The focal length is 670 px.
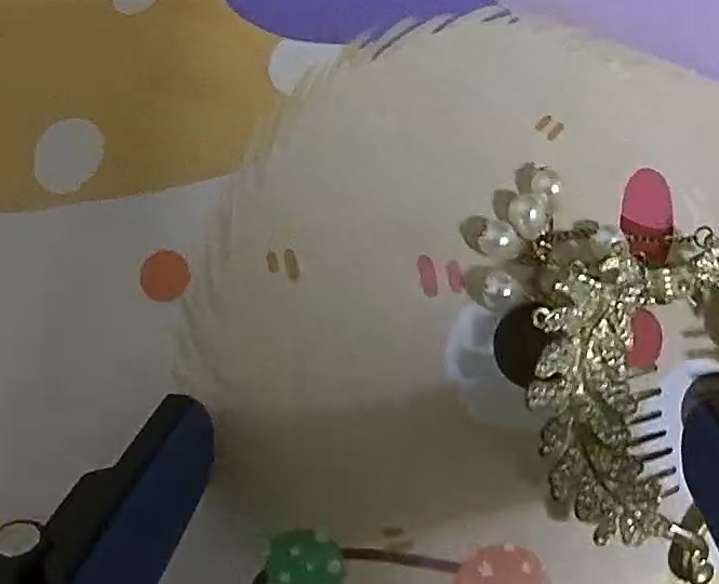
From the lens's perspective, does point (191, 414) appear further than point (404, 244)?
No

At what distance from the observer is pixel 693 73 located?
148 mm

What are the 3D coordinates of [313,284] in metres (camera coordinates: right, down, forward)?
(-0.009, -0.001, 0.133)

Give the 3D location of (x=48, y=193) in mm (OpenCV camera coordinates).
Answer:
(-69, -20, 134)

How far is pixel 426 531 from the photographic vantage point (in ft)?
0.410

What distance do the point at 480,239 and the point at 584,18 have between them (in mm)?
65

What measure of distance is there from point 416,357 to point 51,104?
10.0 centimetres

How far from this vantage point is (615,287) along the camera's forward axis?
13.3cm

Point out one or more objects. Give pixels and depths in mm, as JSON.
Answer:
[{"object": "gold comb", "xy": [595, 377], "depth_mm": 131}]

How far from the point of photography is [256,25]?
0.472 ft

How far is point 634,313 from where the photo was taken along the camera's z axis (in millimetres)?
135

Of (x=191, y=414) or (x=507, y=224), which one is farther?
(x=507, y=224)

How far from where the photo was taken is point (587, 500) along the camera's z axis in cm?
12.7

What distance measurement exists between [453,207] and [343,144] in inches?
1.06

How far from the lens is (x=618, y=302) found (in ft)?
0.435

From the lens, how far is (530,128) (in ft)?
0.466

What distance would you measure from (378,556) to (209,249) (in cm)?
7.0
